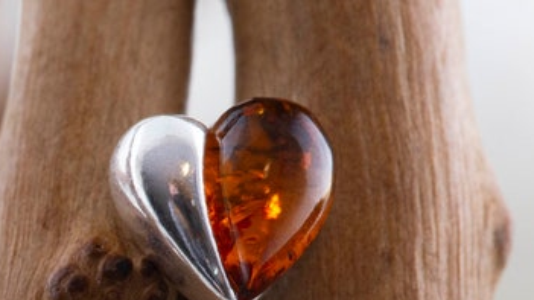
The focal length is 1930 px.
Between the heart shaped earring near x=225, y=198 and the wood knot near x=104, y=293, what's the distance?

0.008 meters.

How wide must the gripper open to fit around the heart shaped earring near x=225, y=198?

0.010 meters.

